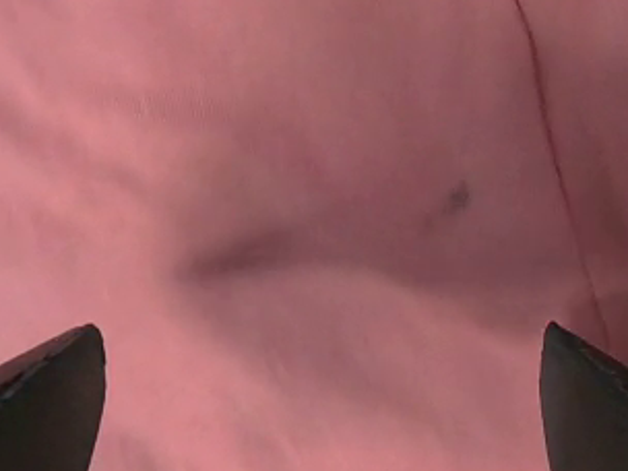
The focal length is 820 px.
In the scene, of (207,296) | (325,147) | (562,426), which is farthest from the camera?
(207,296)

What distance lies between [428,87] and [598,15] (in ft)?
0.100

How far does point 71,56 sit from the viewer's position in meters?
0.157

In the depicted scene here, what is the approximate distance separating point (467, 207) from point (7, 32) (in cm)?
9.4

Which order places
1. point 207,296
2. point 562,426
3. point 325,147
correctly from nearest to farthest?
point 562,426, point 325,147, point 207,296

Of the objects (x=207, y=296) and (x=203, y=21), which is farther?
(x=207, y=296)

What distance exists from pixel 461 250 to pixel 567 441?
0.135 ft

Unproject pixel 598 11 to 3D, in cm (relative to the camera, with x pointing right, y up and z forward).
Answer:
(4.6, 3.6, 13.0)

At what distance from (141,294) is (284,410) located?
0.041m

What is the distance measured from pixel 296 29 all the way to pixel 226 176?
3.3cm

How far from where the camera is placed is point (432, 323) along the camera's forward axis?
163mm

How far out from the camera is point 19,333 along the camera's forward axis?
19.2 centimetres

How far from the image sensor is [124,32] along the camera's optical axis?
0.499ft

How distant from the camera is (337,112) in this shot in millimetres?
149

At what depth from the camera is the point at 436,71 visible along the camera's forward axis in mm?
141

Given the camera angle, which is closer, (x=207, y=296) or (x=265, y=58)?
(x=265, y=58)

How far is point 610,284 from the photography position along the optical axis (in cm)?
15.0

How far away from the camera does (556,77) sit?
0.136 meters

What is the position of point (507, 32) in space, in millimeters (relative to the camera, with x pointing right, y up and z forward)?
(32, 34, 135)

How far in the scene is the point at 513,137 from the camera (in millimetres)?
143

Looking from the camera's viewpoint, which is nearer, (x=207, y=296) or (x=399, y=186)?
(x=399, y=186)

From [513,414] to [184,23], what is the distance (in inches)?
4.02

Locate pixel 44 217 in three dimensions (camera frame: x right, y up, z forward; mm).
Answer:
(-57, 4, 175)
